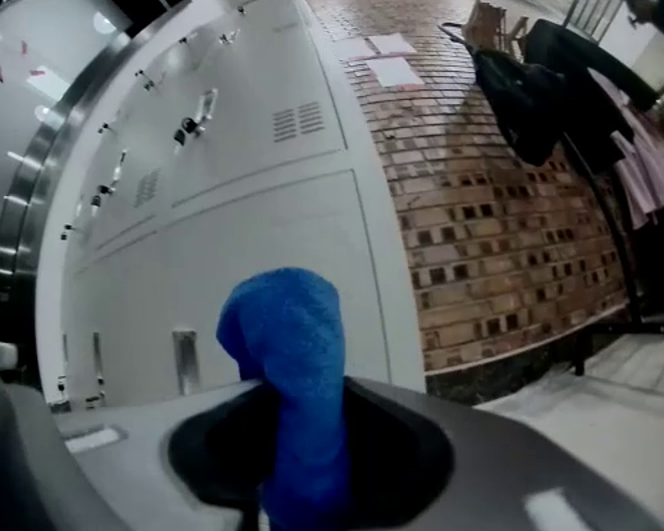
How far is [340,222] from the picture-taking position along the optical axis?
0.194 meters

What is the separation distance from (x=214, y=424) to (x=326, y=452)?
0.055 m

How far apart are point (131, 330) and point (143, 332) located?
0.037 meters

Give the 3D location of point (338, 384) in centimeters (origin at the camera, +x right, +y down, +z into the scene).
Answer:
(0.3, 5.2, 8.0)

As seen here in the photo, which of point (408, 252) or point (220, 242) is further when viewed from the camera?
point (408, 252)

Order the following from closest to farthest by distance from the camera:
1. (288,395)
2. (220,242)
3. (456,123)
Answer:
(288,395) < (220,242) < (456,123)

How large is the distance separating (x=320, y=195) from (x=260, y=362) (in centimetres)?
16.9

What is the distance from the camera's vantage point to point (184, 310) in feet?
0.665

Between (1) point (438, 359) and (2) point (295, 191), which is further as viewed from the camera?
(1) point (438, 359)

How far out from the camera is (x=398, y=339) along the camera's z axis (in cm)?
16.4

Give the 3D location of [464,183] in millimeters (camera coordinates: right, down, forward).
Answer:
(467, -289, 624)

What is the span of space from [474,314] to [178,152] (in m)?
0.816

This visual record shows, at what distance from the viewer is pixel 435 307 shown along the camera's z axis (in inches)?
22.07

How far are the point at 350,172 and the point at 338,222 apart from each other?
0.191 feet

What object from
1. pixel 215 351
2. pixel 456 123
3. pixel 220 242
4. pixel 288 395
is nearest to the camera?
pixel 288 395

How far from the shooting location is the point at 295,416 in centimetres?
7.3

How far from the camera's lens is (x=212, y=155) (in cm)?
24.7

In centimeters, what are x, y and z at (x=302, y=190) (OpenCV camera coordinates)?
(-3.1, -8.1, 20.8)

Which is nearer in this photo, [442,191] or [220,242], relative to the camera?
[220,242]

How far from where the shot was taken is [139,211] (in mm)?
257

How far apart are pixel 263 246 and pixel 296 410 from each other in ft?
0.536

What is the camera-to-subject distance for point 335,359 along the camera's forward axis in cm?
8.4

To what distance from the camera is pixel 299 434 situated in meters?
0.071
